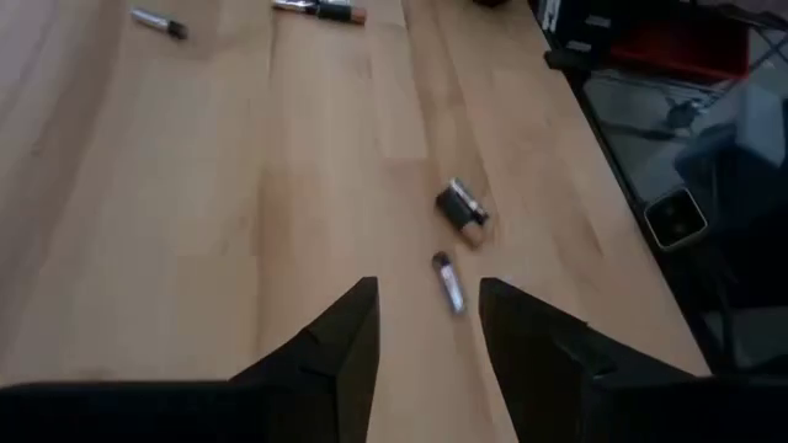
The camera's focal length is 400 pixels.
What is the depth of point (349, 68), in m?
0.370
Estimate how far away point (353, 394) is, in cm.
6.9
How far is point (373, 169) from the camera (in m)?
0.316
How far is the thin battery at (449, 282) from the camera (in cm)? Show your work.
Physical size ≈ 4.6 cm
Edge pixels: (437, 252), (462, 312)
Size in the image = √((462 − 437)² + (312 − 252)²) = 65 px
Distance = focal length × physical size / size in the image = 400 × 4.6 / 65 = 28.3 cm
